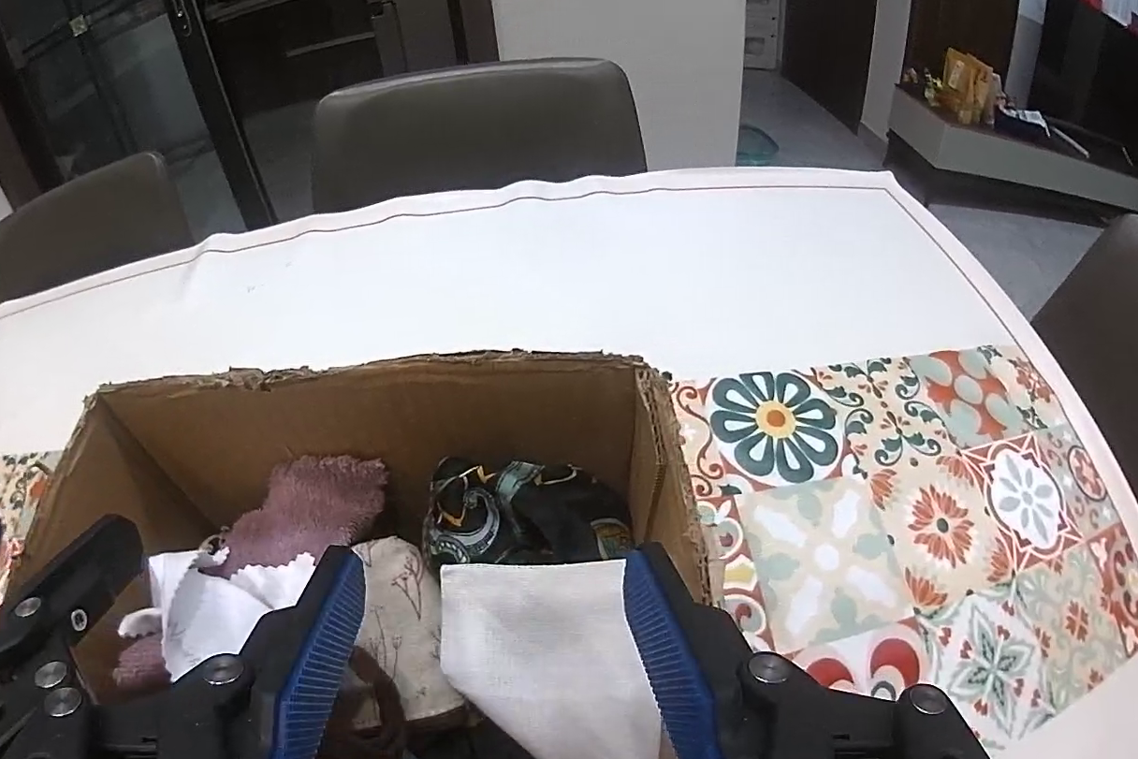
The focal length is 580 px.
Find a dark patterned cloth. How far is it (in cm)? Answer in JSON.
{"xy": [517, 510], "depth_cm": 20.4}
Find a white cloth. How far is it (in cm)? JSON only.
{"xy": [538, 645], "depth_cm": 18.1}
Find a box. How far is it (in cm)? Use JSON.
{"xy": [180, 455], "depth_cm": 24.1}
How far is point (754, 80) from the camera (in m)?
2.710
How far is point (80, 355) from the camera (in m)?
0.501
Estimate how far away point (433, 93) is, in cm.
56.5
